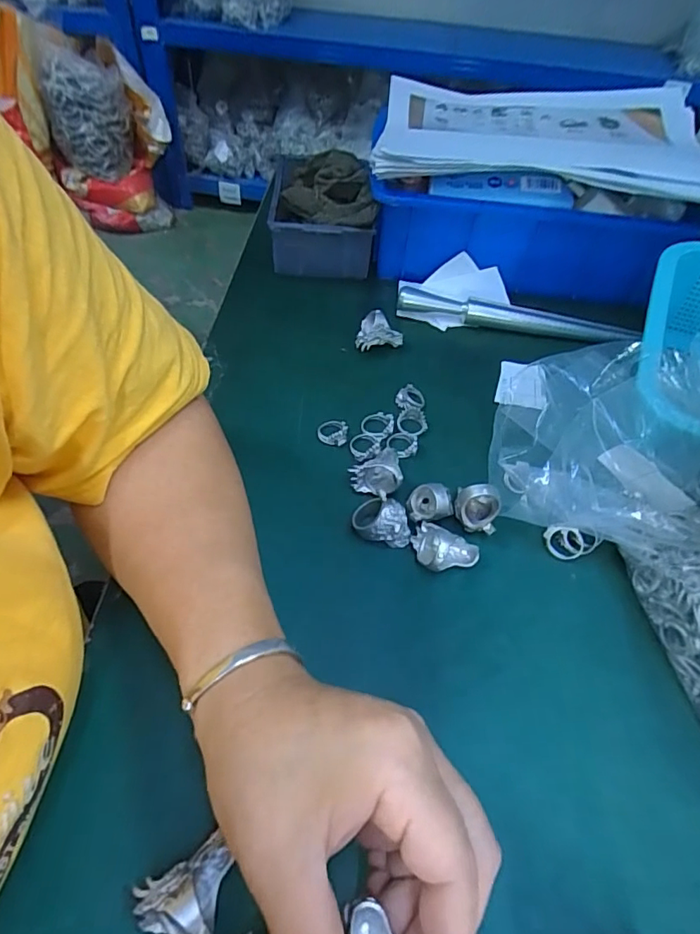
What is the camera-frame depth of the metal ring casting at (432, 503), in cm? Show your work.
Opposite edges: (405, 505), (453, 505)
Physical size across the line of sight ≈ 3.0 cm
Apparent size = 453 - 405 = 48 px
Focal length ≈ 510 px
Distance from the camera = focal length · physical size / apparent size = 510 · 3.0 / 48 = 31.9 cm
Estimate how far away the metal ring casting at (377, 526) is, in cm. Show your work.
Opposite edges: (351, 523), (408, 523)
Physical size across the line of sight ≈ 3.5 cm
Apparent size = 408 - 351 = 57 px
Distance from the camera = focal length · physical size / apparent size = 510 · 3.5 / 57 = 31.3 cm
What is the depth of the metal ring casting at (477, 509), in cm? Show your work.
Opposite edges: (477, 484), (477, 532)
Physical size across the line of sight ≈ 3.0 cm
Apparent size = 532 - 484 = 48 px
Distance from the camera = focal length · physical size / apparent size = 510 · 3.0 / 48 = 31.9 cm
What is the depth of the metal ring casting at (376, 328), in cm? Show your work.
Opposite edges: (355, 337), (403, 337)
Physical size across the line of sight ≈ 3.9 cm
Apparent size = 403 - 355 = 48 px
Distance from the camera = focal length · physical size / apparent size = 510 · 3.9 / 48 = 41.4 cm
